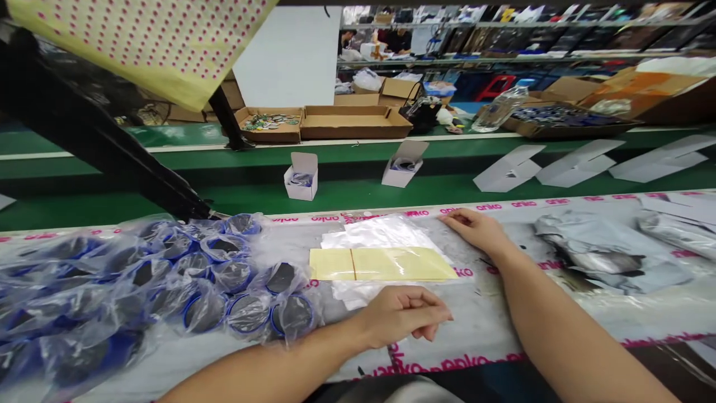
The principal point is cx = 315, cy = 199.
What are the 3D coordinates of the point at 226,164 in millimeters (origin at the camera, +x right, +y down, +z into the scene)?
(-347, -183, 684)

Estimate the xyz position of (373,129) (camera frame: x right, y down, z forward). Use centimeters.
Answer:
(21.8, -34.7, 65.7)

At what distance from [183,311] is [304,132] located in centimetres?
71.1

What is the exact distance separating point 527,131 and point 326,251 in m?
1.00

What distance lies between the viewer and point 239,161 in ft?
2.24

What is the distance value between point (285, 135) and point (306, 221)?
0.47m

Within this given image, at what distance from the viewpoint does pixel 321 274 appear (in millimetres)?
318

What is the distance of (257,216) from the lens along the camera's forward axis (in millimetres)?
355

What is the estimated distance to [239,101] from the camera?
1.53m

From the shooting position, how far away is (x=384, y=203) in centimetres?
63.3

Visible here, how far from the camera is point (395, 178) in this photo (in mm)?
470

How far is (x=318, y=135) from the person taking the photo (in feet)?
2.21

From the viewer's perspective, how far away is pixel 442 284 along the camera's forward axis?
314mm

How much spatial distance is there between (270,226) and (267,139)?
470 millimetres

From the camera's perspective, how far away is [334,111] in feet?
2.78

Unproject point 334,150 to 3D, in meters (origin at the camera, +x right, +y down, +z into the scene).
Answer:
(0.071, -0.242, 0.651)

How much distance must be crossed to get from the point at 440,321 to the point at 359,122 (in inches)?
29.76
